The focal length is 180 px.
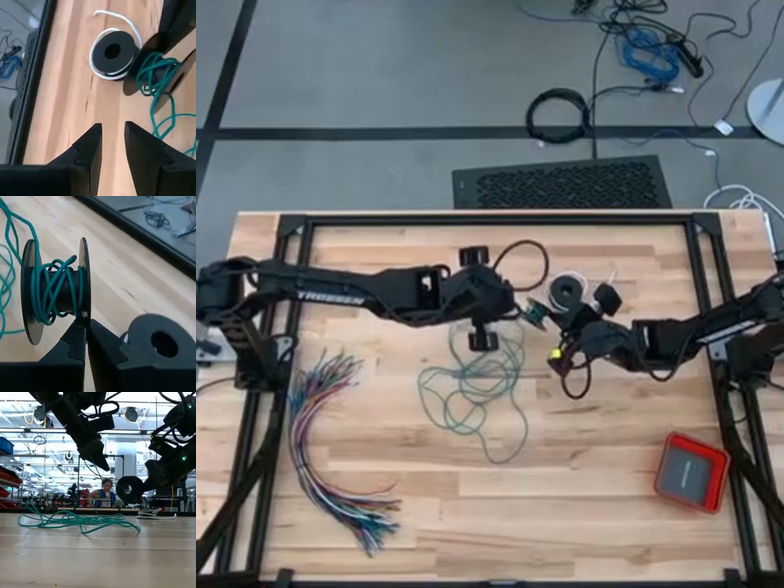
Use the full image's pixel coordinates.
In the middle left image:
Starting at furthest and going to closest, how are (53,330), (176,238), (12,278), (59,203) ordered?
(176,238) → (59,203) → (12,278) → (53,330)

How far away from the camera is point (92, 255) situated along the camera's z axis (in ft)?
0.959

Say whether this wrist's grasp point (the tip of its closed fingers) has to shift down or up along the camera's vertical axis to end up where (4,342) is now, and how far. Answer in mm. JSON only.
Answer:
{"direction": "down", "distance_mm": 29}

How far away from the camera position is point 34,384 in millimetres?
34

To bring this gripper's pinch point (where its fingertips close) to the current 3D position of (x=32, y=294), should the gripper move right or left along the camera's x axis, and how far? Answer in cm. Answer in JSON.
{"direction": "left", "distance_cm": 3.0}

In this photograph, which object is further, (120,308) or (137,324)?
(120,308)

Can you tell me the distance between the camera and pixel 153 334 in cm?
17.8

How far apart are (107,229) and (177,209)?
3.066 metres

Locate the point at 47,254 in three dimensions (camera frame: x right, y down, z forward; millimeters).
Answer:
(-78, -61, 265)

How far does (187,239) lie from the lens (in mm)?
2279

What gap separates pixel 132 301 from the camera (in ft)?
0.808

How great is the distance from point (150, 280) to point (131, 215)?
7.714ft

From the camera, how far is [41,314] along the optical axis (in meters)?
0.100

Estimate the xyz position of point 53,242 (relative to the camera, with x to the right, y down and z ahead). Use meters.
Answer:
(-0.075, -0.086, 0.288)

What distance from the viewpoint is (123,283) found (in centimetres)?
26.7

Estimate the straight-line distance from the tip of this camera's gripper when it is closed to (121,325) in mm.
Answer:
113

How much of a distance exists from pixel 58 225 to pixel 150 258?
0.590ft

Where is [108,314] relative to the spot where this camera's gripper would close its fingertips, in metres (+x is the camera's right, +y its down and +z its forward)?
(0.018, 0.007, 0.111)

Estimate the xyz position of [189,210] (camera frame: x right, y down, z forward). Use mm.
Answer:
(1397, -1301, 2982)

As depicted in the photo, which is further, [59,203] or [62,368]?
[59,203]

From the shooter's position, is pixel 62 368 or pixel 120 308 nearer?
pixel 62 368

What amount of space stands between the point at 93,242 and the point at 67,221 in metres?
0.079

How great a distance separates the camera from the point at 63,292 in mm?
103

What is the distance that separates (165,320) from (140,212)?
2.654 meters

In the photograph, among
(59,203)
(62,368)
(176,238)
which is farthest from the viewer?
(176,238)

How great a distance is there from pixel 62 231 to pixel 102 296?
162 mm

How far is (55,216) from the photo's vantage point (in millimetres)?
349
